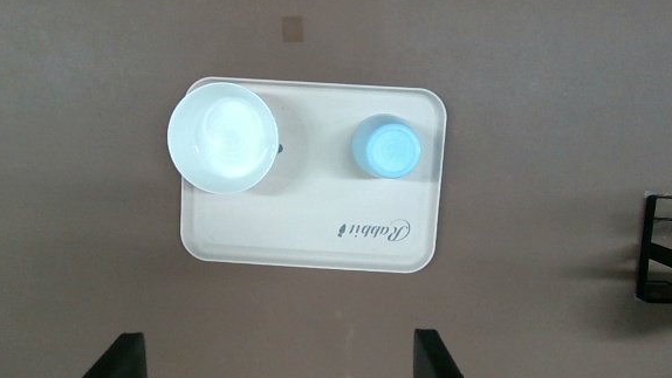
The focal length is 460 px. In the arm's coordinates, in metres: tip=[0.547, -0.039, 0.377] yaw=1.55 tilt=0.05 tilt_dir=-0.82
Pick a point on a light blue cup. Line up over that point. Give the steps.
Light blue cup: at (385, 144)
Going straight down, the gripper lands at: (312, 181)
Offset right in the image ≈ 0.075 m
Offset up in the image ≈ 0.049 m
Image right, in the arm's axes = (cos(yaw), sin(yaw)) = (cos(1.55), sin(1.55)) = (0.021, 1.000)
Image up, in the arm's axes = (-sin(yaw), cos(yaw)) = (-1.000, 0.021)
Move = offset right × image right + offset up × image up = 0.075 × (0.021, 1.000) + 0.049 × (-1.000, 0.021) = (-0.047, 0.076) m
Goal = tip + move = (0.547, -0.039) + (-0.047, 0.076) = (0.500, 0.037) m
Distance to move = √((-0.047)² + 0.076²) = 0.089 m
Lined up already (within 0.02 m)? 0.089 ≥ 0.02, so no
